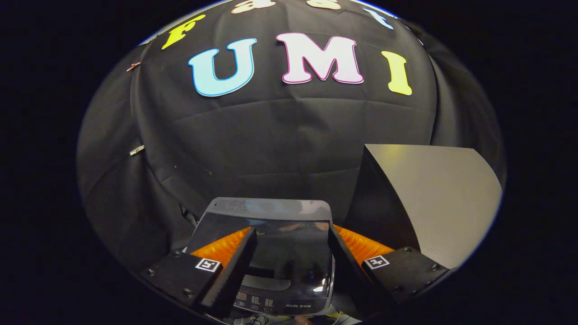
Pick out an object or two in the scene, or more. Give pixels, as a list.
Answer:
- washing machine (275, 253)
- big plain box (433, 198)
- control strip (271, 304)

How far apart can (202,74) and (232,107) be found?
25.1cm

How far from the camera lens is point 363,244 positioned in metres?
0.098

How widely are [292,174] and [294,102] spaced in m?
0.382

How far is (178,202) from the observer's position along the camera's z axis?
779 mm

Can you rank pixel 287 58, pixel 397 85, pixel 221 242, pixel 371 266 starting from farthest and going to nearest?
pixel 397 85 > pixel 287 58 > pixel 221 242 > pixel 371 266

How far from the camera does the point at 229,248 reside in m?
0.097

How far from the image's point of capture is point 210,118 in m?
0.547

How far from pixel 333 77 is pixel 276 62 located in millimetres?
241

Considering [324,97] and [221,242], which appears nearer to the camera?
[221,242]

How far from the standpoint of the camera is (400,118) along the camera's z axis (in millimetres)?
562

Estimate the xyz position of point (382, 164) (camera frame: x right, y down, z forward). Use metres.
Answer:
(0.116, -0.006, 0.166)

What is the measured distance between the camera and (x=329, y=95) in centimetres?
52.2

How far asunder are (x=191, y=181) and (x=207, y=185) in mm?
119

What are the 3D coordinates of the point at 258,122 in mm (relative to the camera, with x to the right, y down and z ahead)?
(-140, -224, 579)

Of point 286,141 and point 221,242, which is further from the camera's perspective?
point 286,141

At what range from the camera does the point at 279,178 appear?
0.737m

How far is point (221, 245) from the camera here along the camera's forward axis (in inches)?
3.93
